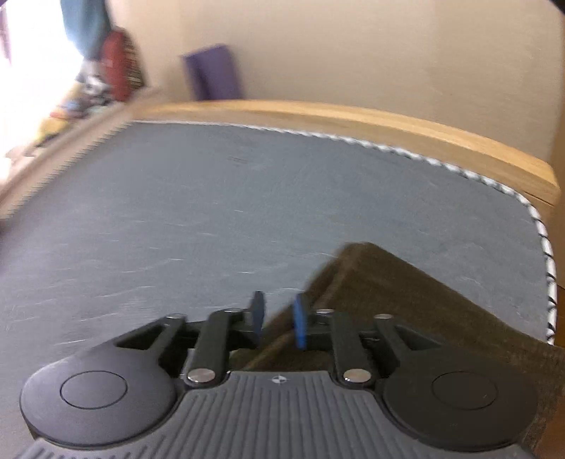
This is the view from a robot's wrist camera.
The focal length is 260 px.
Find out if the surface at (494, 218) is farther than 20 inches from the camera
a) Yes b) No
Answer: b) No
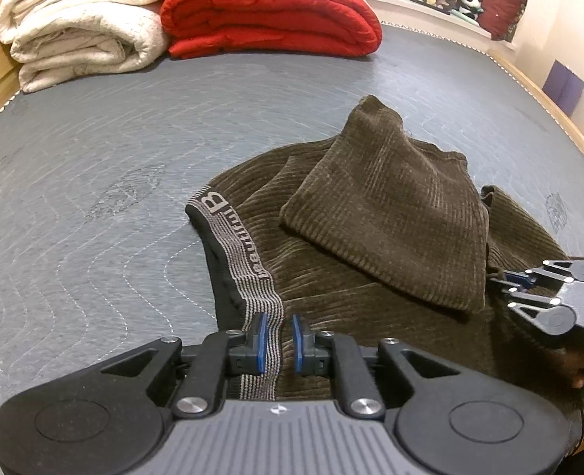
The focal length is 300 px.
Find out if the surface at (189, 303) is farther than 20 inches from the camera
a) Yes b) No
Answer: b) No
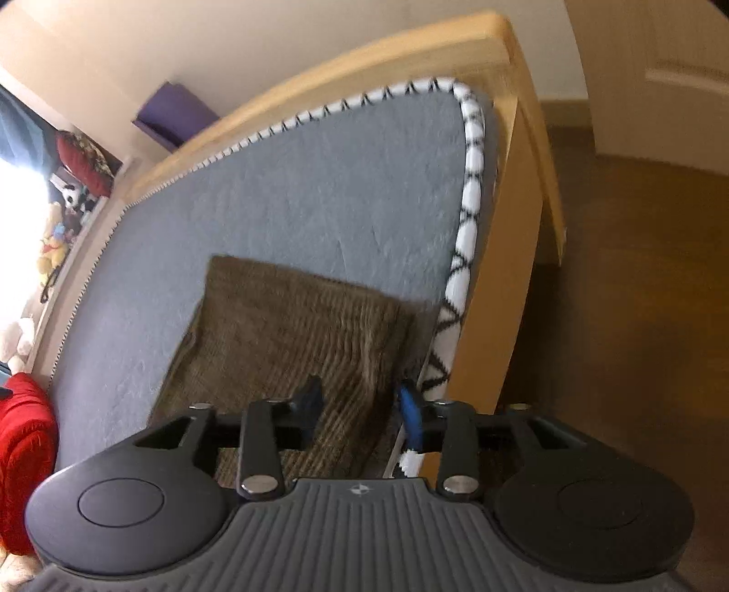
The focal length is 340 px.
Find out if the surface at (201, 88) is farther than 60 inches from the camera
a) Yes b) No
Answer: b) No
